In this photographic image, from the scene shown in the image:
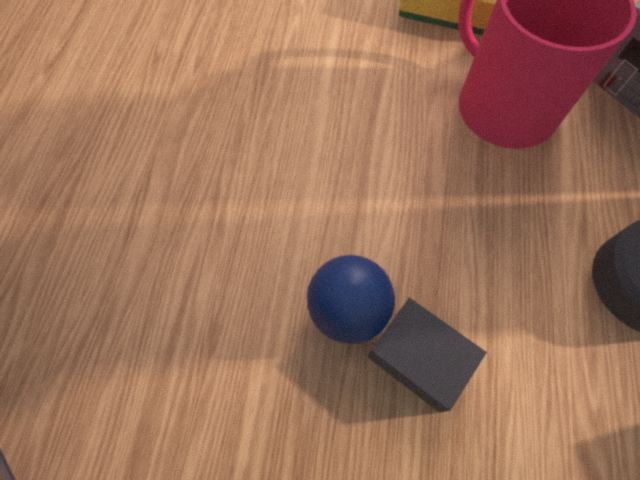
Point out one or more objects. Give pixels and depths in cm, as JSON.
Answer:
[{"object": "ball", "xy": [350, 299], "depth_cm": 25.7}]

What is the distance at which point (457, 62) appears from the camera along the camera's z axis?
401mm

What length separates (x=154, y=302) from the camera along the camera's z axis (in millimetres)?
316

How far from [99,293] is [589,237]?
362mm

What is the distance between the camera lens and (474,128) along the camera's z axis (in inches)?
14.39

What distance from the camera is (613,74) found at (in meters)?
0.370

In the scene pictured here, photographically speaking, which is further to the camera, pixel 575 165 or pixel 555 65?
pixel 575 165

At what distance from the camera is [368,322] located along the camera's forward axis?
261 millimetres

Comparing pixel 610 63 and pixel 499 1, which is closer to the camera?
pixel 499 1

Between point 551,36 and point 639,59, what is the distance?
6.9 centimetres

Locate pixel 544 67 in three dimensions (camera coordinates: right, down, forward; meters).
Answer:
(0.145, -0.111, 0.286)

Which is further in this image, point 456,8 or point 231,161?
point 456,8

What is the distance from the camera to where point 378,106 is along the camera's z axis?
0.382 m

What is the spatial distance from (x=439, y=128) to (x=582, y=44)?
0.386 ft

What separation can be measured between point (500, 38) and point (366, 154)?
124 millimetres

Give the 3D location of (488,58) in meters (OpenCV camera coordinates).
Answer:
(0.120, -0.129, 0.315)

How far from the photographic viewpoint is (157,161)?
0.364 m

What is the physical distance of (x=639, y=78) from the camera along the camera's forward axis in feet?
1.160
